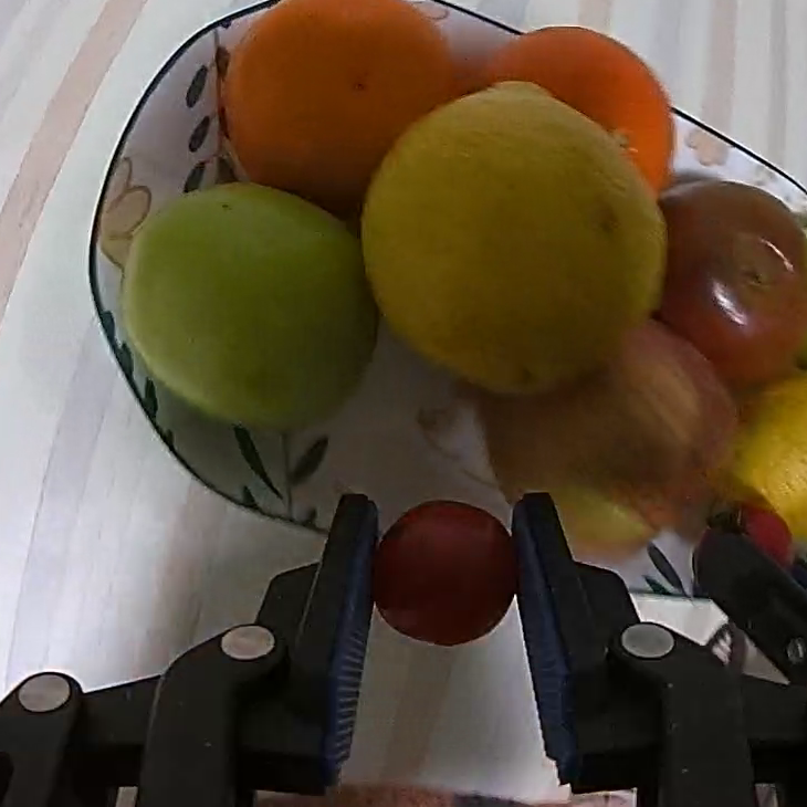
Is the big yellow citrus wider than 10 centimetres across? Nope
Compared to the big yellow citrus, which way vertically is the small red fruit @ 444,573 in the image, down or up? down
